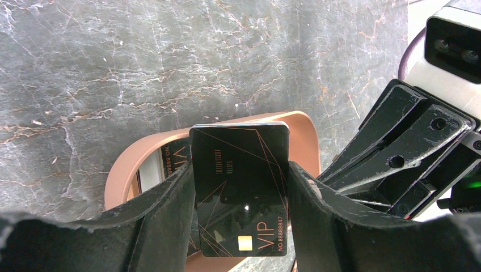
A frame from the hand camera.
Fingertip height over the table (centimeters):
6
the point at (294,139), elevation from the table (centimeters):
2
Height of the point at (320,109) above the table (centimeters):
0
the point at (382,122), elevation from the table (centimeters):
11
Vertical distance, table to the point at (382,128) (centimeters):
12
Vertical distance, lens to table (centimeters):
17
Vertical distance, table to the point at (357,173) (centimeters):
11
